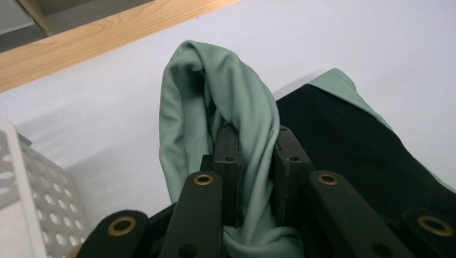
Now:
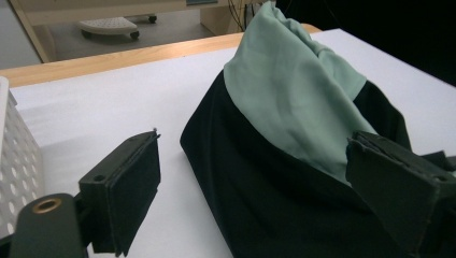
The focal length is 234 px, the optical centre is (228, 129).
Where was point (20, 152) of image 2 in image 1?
[57, 204]
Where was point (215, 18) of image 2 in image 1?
out of view
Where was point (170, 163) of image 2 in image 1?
hidden
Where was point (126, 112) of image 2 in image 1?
[148, 110]
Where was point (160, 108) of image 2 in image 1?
hidden
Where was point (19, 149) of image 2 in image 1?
[55, 203]
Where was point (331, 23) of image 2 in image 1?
out of view
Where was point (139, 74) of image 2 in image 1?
[150, 52]
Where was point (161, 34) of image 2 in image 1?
out of view
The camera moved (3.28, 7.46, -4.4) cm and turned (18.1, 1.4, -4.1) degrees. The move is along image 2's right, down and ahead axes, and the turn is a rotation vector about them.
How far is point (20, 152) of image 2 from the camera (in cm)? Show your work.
In image 1: (57, 204)
Lens distortion: small
Without the rotation = (57, 204) rotated by (-18.1, -1.4, 4.1) degrees = (10, 285)
Disparity in y = 285 − 152 = 133 px
Pixels from centre = 285 − 129 = 156 px
Depth = (focal length × move down − pixels from centre × move ahead) ÷ disparity = (234 × 7.46 − 156 × (-4.4)) ÷ 133 = (1745.64 − (-686.4)) ÷ 133 = 2432.04 ÷ 133 = 18.3 cm
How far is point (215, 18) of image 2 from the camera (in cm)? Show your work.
In image 1: out of view, so can't triangulate
Estimated depth ≈ 180.5 cm
